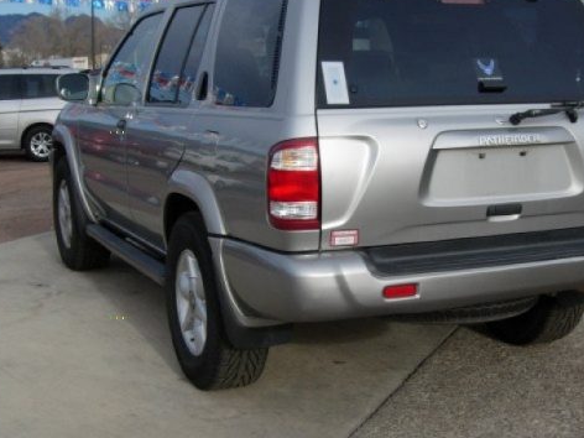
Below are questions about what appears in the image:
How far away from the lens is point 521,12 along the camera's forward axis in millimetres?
5457

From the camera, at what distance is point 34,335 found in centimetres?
673

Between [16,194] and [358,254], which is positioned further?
[16,194]

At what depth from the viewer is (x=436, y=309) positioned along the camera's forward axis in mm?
4916

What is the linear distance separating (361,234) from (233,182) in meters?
0.68

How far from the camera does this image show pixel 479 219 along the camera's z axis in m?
5.00

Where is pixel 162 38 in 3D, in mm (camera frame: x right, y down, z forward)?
(-738, -1029, 6713)

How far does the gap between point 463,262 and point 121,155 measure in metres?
2.66

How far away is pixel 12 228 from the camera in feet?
37.9

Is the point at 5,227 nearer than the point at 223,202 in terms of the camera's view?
No

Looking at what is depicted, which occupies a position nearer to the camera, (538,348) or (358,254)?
(358,254)

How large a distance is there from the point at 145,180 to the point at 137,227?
0.50 meters

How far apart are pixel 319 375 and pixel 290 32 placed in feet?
6.32

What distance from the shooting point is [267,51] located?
206 inches

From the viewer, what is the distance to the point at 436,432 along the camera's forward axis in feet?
16.9

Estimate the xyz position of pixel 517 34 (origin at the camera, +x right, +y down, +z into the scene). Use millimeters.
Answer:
(1057, -867, 5400)

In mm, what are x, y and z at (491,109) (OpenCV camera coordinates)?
(878, -482, 5066)

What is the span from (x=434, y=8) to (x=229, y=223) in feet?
4.46

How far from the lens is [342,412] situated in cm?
549

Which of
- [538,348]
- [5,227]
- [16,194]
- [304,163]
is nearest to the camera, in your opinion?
[304,163]

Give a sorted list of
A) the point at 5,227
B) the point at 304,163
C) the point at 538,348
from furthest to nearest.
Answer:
the point at 5,227, the point at 538,348, the point at 304,163

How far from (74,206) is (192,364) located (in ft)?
9.12

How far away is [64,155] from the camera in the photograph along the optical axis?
27.9ft
